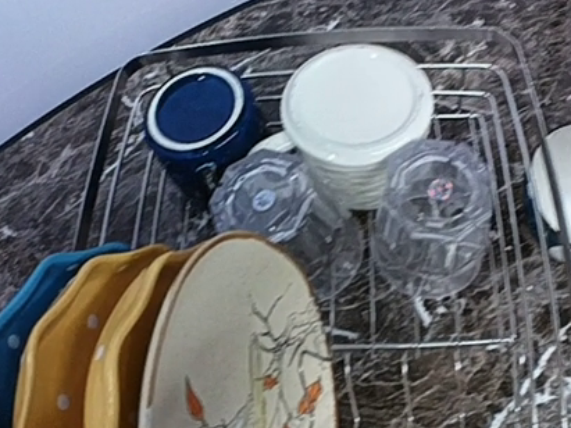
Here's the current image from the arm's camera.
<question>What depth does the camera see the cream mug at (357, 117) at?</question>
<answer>0.297 metres</answer>
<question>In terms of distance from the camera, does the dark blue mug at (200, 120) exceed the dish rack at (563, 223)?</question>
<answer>yes</answer>
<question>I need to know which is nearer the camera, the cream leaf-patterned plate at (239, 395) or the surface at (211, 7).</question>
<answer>the cream leaf-patterned plate at (239, 395)</answer>
